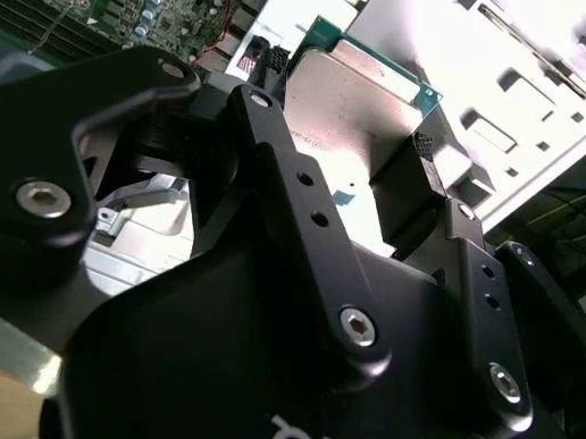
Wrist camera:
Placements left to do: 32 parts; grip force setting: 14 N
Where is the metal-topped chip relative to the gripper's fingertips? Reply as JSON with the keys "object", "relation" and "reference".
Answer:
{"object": "metal-topped chip", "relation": "between", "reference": "gripper fingertips"}
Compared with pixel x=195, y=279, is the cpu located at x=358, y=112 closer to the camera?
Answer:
Nope
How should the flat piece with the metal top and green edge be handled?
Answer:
Hold it gently by its edges and avoid touching its underside.
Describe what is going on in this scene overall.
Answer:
A black gripper with jointed fingers is seen up close, with a flat metal-topped chip between its fingertips. Behind it are a bright white panel with slots and, toward the top left, a circuit board covered in small components.
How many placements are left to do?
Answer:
32 parts
